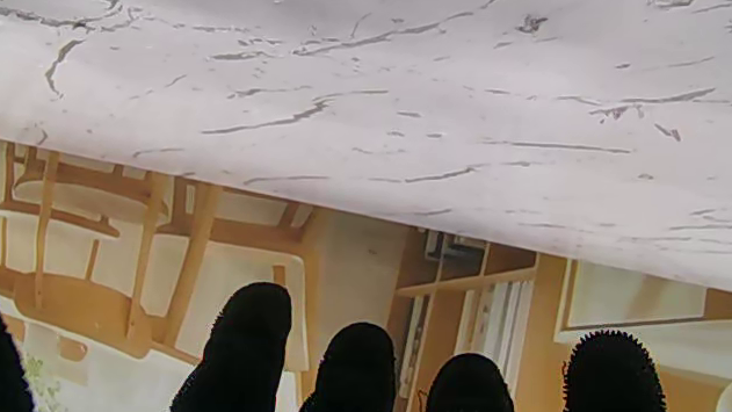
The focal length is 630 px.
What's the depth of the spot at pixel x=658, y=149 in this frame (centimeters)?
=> Maybe 21.1 cm.
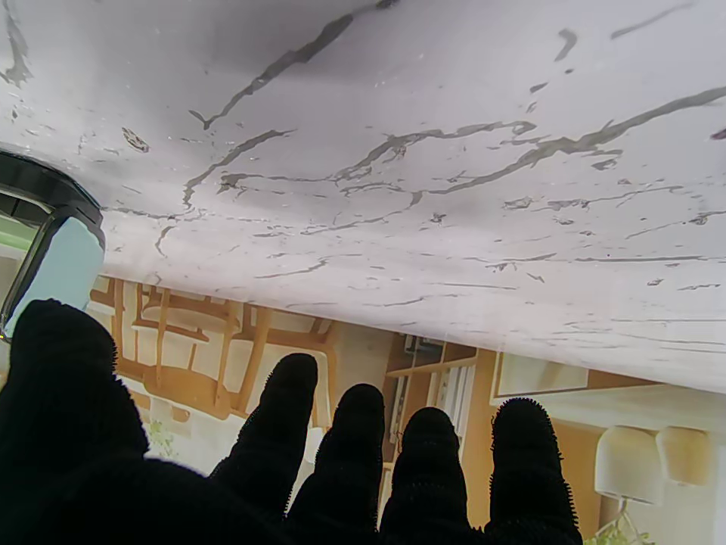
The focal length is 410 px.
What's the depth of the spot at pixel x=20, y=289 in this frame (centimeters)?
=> Maybe 16.9 cm.
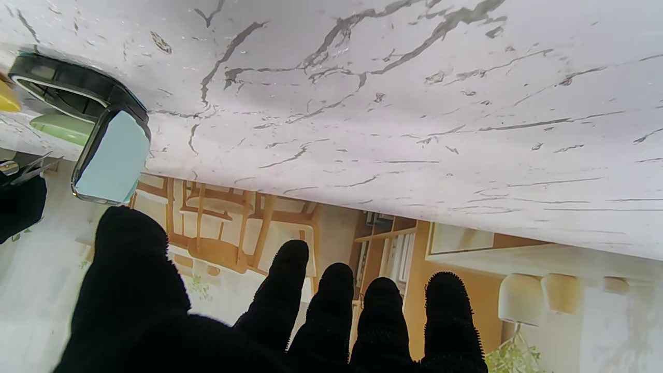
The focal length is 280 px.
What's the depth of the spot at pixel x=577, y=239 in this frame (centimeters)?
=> Maybe 34.6 cm.
